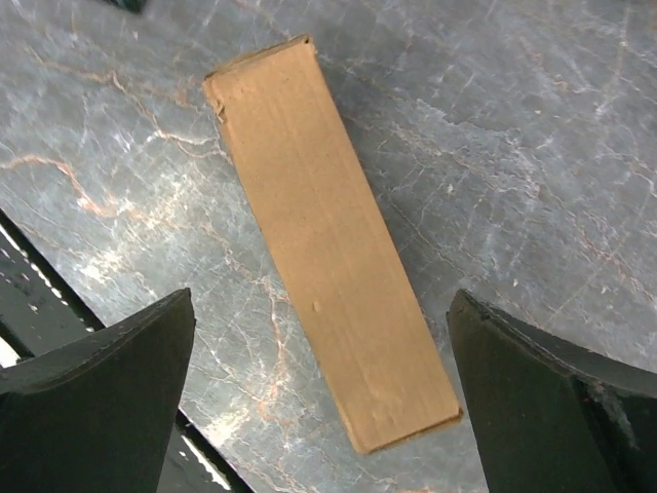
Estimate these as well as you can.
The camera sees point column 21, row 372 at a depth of 7.9cm.
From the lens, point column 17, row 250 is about 28.3cm away.
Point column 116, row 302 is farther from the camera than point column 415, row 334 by 9.5cm.
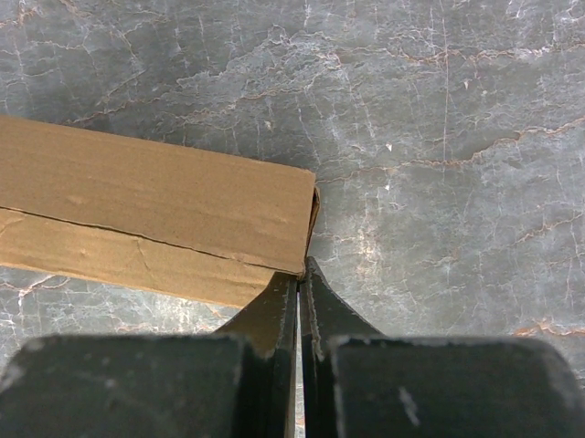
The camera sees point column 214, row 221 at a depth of 13.8cm.
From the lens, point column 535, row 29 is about 22.3cm away.
